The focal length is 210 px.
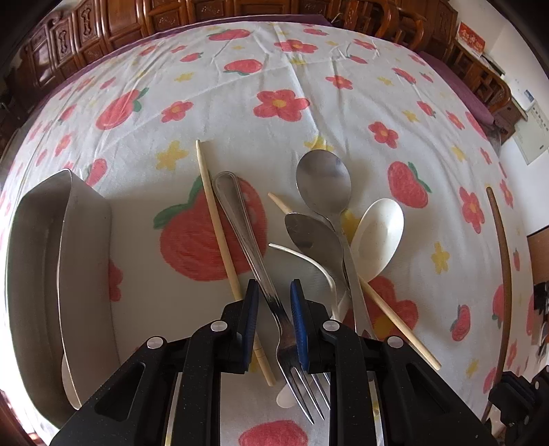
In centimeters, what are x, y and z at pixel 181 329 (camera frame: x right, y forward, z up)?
(-6.1, 11.9, -6.3)

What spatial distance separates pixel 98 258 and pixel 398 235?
0.215 m

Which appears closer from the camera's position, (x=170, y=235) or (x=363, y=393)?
(x=363, y=393)

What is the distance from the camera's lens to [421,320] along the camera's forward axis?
0.411ft

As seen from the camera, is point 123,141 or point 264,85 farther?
point 264,85

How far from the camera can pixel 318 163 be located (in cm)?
14.5

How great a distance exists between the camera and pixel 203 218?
143mm

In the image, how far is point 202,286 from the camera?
0.421ft

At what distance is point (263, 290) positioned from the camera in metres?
0.128

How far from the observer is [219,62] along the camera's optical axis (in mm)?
211

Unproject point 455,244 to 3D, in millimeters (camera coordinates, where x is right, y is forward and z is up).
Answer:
(173, 146, -11)

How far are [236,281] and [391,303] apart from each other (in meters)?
0.110

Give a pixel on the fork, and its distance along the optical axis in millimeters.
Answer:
(240,220), 142 millimeters

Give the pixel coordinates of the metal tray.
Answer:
(38, 274)

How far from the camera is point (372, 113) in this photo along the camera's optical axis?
0.618ft

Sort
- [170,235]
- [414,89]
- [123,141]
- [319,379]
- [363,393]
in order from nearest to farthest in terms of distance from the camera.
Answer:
[363,393], [319,379], [170,235], [123,141], [414,89]

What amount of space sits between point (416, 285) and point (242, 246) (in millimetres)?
135

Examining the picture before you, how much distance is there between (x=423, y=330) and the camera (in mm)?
123

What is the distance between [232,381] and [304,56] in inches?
14.80
